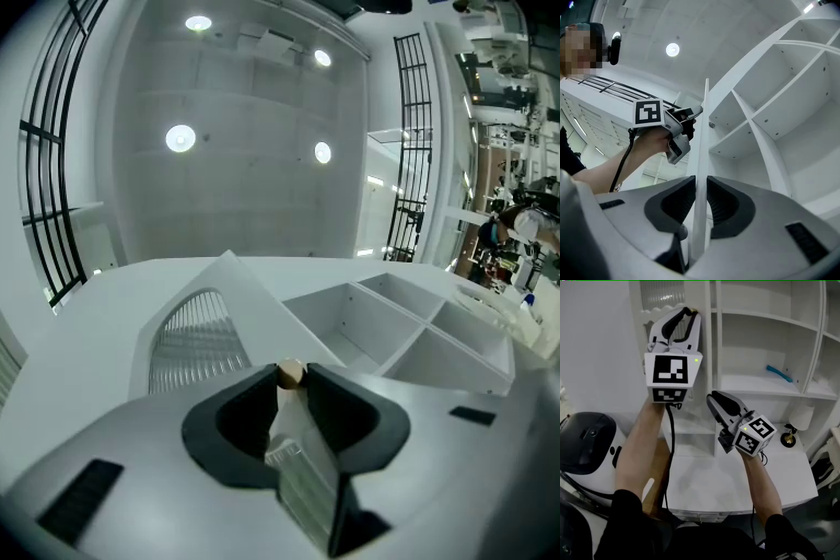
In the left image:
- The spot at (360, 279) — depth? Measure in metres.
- about 0.646m
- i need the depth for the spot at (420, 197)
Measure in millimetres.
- about 3567mm
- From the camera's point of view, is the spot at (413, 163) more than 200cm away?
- yes
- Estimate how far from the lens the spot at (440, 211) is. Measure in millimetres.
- about 2826mm
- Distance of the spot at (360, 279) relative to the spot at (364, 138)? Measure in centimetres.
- about 609.0cm
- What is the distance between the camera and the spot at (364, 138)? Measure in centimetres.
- about 395.4cm
